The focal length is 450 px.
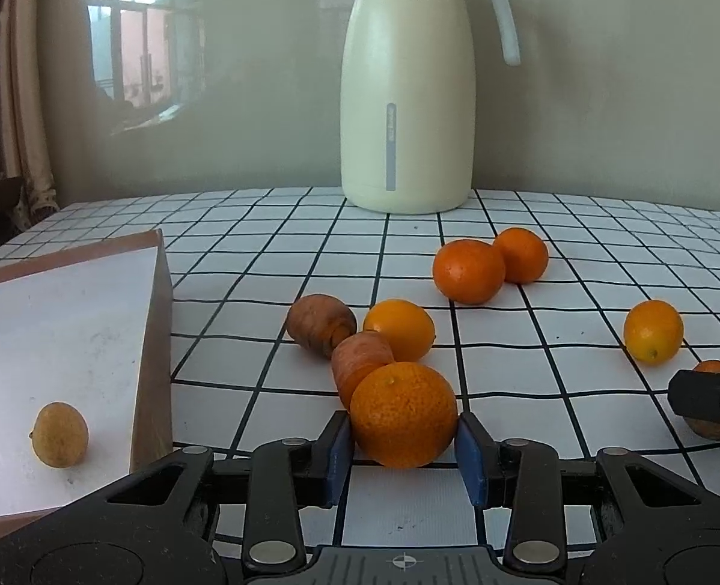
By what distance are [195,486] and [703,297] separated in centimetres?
33.7

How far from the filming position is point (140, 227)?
0.422 m

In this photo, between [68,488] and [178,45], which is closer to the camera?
[68,488]

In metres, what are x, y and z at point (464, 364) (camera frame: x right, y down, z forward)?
(0.050, 0.035, 0.210)

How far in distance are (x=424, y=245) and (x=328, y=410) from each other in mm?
194

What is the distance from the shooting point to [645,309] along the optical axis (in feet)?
0.640

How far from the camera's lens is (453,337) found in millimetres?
231

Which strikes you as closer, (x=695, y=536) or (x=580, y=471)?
(x=695, y=536)

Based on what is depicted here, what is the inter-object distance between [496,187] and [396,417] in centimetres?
45.1

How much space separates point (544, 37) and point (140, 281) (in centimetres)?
49.0

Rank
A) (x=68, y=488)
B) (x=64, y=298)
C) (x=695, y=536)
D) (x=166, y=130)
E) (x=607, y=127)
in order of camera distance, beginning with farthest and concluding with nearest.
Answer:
(x=166, y=130)
(x=607, y=127)
(x=64, y=298)
(x=68, y=488)
(x=695, y=536)

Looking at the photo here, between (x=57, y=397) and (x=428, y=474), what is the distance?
186 mm

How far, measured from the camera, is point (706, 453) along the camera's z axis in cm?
14.0

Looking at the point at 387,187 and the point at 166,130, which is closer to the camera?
the point at 387,187

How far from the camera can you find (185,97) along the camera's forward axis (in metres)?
0.515

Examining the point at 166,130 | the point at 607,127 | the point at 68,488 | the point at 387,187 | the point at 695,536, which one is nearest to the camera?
the point at 695,536

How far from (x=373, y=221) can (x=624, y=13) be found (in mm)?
414

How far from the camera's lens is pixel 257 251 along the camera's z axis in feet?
1.140

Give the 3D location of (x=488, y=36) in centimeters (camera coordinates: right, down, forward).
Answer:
(14.1, -30.0, 44.4)

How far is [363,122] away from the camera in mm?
384

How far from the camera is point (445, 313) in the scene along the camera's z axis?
10.00 inches

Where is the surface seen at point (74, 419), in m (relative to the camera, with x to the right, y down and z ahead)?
(-0.116, 0.049, 0.149)

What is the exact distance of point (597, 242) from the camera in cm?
35.0
